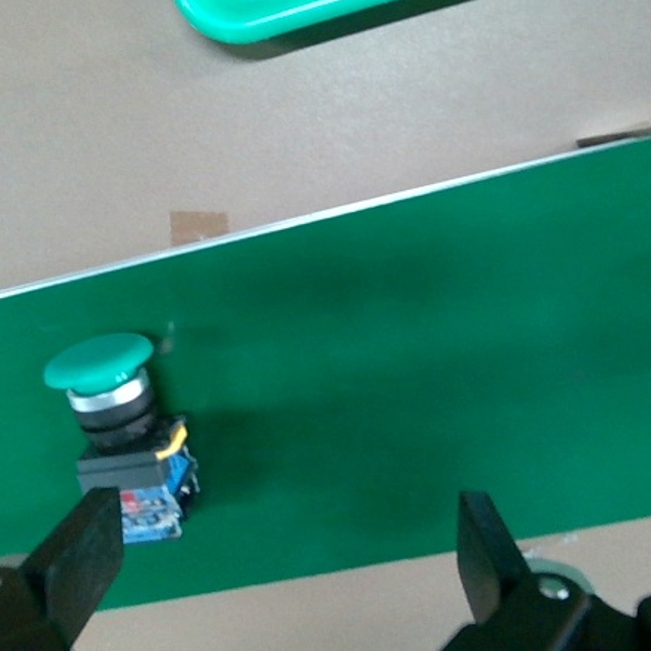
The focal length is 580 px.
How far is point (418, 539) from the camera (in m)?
0.237
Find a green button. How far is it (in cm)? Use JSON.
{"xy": [97, 365], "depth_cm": 20.7}
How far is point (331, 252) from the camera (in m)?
0.214
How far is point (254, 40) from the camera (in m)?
0.245
